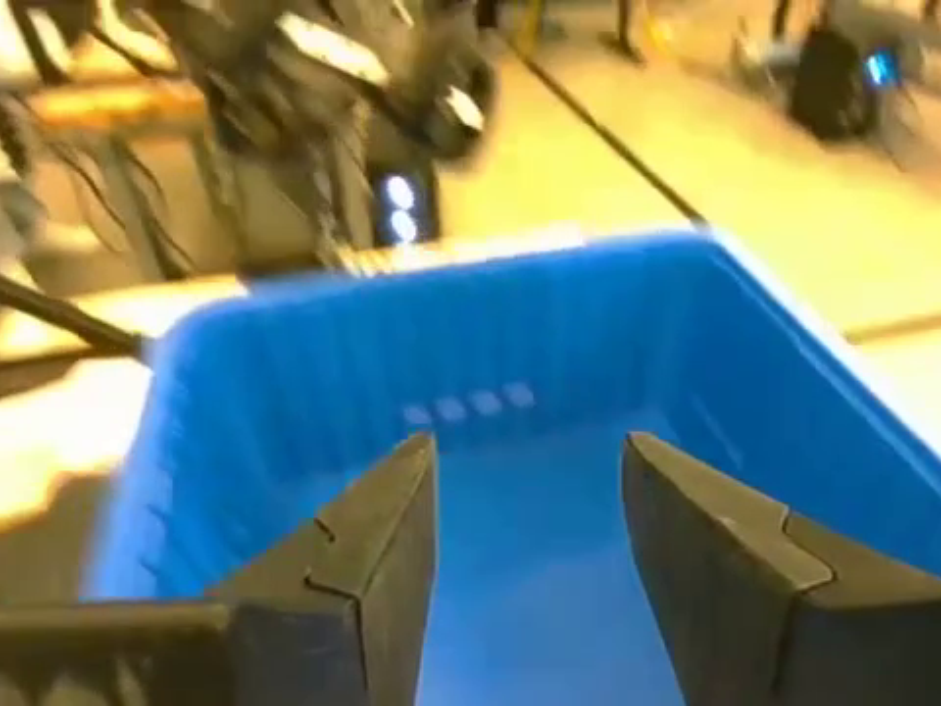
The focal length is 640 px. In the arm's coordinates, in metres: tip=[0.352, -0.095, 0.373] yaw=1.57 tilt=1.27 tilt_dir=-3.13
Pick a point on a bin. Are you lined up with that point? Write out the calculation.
Bin: pixel (212, 410)
Spot straight below the gripper: below the image
Gap right in the image ≈ -0.212 m
Gap up in the image ≈ 0.259 m
Image right, in the arm's axes = (cos(yaw), sin(yaw)) = (cos(1.57), sin(1.57)) = (0.001, 1.000)
Image up, in the arm's axes = (-sin(yaw), cos(yaw)) = (-1.000, 0.001)
Move = gap right × image right + gap up × image up = -0.212 × (0.001, 1.000) + 0.259 × (-1.000, 0.001) = (-0.259, -0.212) m
Target = tip + move = (0.352, -0.095) + (-0.259, -0.212) = (0.093, -0.307) m
Length of the move = √((-0.259)² + (-0.212)²) = 0.335 m
Lined up (within 0.02 m)? 0.335 ≥ 0.02, so no
